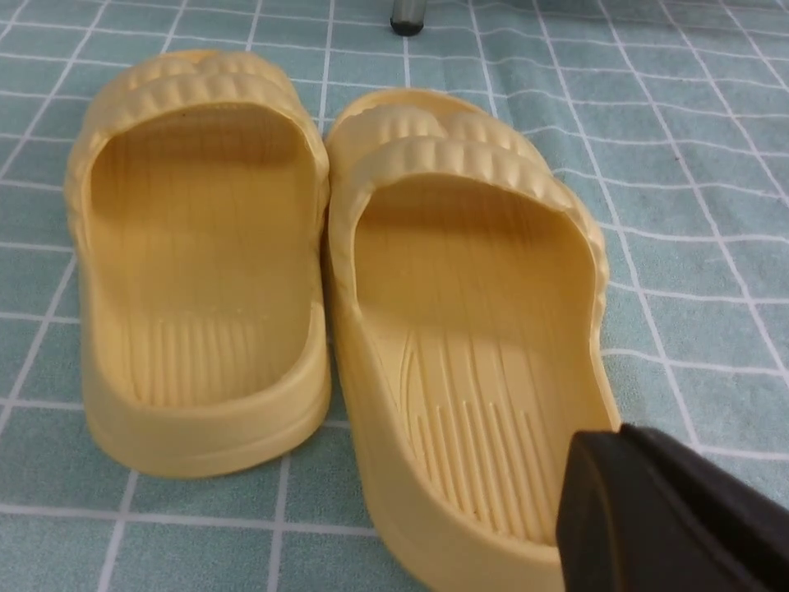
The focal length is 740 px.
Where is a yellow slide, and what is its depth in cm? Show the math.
Pixel: (472, 330)
Edges: (336, 351), (600, 330)
Apparent size = sqrt((600 - 336)^2 + (351 - 330)^2) = 265 px
Actual size ≈ 9.3 cm
Distance from the camera = focal length * actual size / apparent size = 740 * 9.3 / 265 = 26.0 cm
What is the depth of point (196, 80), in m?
0.280
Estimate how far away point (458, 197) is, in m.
0.316
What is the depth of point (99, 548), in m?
0.223
